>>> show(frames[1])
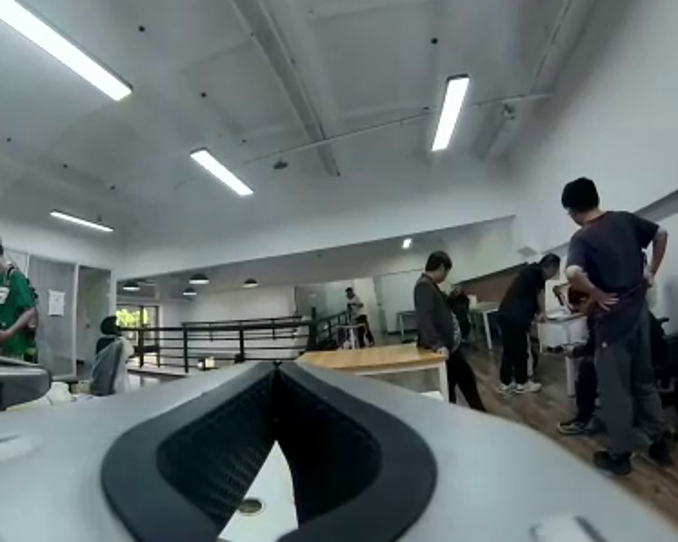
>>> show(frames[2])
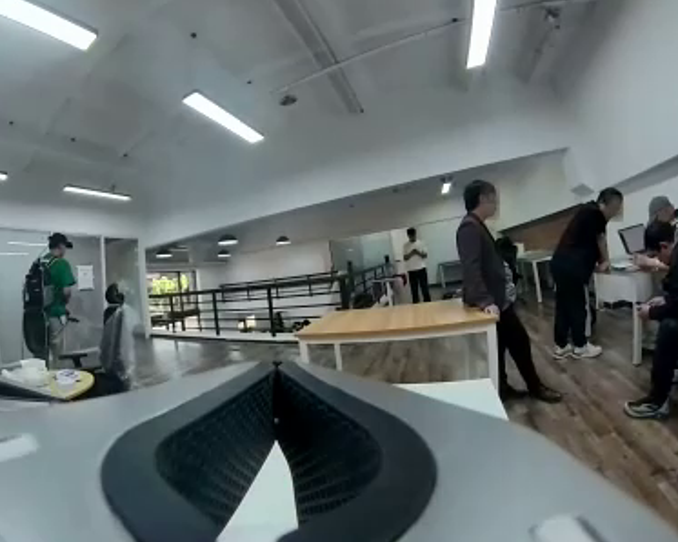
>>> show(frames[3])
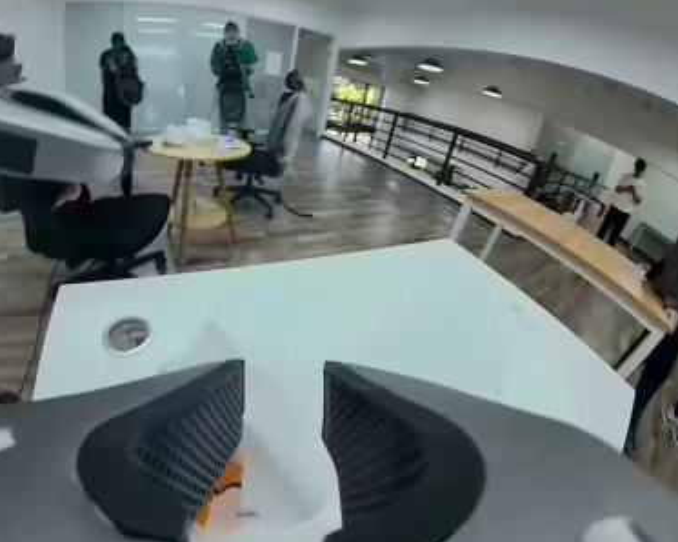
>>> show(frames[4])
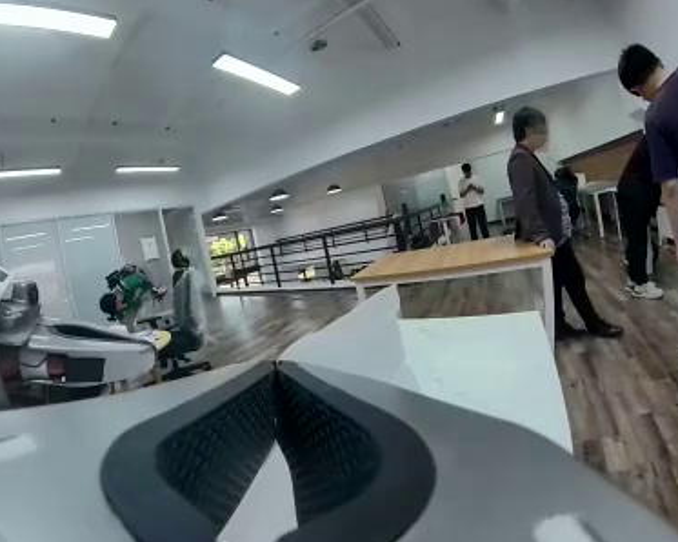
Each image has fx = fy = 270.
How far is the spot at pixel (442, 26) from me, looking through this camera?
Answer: Roughly 8.2 feet.
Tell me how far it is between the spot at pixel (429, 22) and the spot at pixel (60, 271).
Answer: Roughly 20.6 feet.
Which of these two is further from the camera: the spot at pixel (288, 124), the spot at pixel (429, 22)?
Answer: The spot at pixel (288, 124).
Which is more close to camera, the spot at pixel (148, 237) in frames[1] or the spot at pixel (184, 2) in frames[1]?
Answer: The spot at pixel (184, 2) in frames[1].
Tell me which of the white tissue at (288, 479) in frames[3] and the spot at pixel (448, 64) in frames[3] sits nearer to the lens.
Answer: The white tissue at (288, 479) in frames[3].
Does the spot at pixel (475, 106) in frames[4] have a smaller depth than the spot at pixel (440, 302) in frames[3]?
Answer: No.
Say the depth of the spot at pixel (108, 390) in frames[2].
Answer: Roughly 4.6 feet.
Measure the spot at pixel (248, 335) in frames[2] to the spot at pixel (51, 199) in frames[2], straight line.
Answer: Roughly 13.4 feet.
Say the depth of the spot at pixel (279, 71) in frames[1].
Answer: Roughly 6.7 feet.
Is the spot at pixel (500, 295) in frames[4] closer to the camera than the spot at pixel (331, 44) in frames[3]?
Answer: Yes.
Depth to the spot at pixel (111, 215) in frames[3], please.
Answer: Roughly 2.9 feet.
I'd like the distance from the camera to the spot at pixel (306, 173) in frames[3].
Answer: Roughly 10.2 feet.
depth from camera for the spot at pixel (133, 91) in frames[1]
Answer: Roughly 6.1 feet.
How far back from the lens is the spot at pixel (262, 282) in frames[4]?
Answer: Roughly 16.6 feet.
